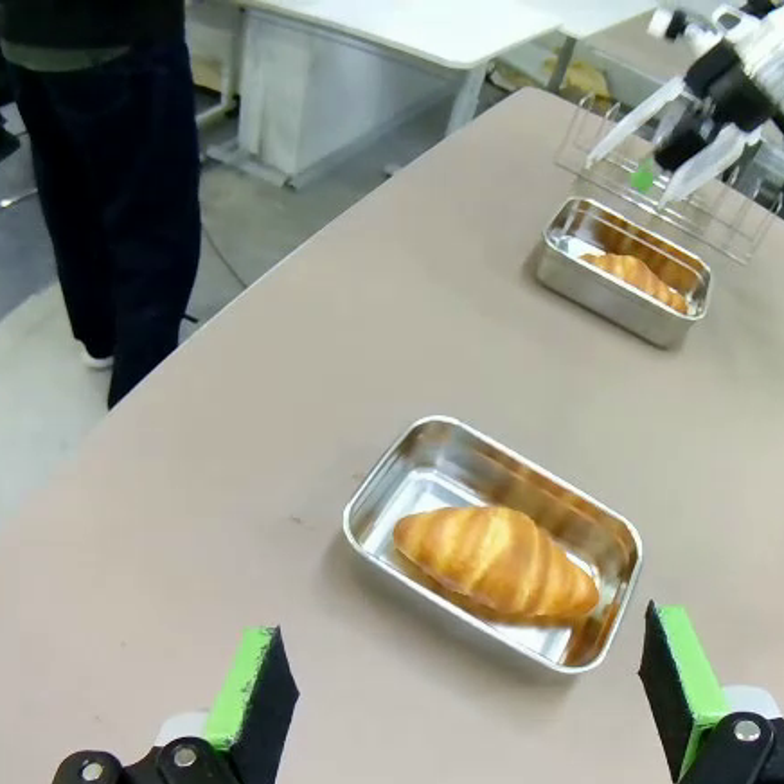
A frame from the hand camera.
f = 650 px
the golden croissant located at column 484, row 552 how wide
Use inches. Probably around 2.8 in.
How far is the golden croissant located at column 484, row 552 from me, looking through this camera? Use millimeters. About 422 mm from the camera.
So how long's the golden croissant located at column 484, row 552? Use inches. I'd say 5.5 in.
